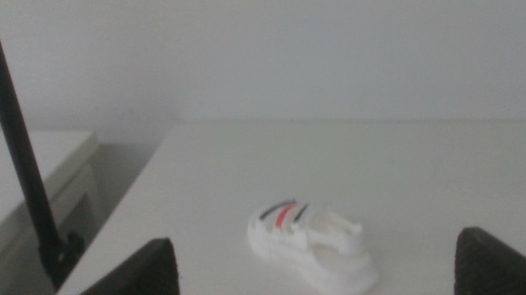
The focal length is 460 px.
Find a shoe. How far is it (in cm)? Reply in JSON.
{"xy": [313, 249], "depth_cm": 36.1}
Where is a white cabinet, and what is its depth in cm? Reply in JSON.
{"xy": [0, 188], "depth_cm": 50.8}
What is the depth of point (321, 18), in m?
0.593
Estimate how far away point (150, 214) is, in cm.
45.5
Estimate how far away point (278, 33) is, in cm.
60.2
